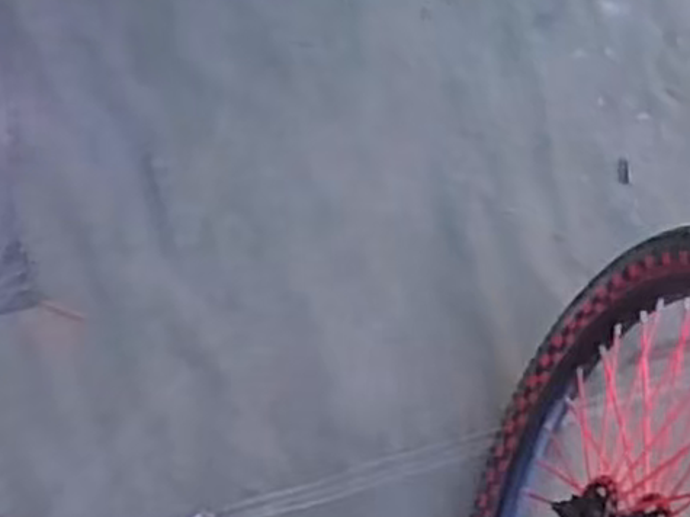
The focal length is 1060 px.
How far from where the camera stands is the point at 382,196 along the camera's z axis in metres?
1.078

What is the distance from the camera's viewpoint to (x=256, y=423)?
1064 millimetres

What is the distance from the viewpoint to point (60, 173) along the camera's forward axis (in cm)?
109.5

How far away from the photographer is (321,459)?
1.053 meters

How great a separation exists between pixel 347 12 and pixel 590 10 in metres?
0.256

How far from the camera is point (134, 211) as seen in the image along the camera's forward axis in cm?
109.3

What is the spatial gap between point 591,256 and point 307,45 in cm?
36.5

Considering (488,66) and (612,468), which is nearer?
(612,468)

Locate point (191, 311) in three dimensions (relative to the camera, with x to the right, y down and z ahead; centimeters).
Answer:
(-15.0, 5.3, 107.9)

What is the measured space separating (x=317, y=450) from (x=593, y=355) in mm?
291

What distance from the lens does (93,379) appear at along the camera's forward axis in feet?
3.534

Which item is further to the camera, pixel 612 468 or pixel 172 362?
pixel 172 362

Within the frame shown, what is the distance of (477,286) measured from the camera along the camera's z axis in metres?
1.070

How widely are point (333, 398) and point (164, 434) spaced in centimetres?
16.8

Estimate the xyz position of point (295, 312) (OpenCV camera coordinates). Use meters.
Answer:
(-0.048, 0.055, 1.074)

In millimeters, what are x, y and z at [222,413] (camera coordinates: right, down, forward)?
(-118, 153, 1069)

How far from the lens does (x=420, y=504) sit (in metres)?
1.049

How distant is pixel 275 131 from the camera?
110.0cm

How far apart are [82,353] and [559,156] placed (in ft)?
1.718

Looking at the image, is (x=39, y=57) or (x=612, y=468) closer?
(x=612, y=468)

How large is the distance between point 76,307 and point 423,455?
37.3cm
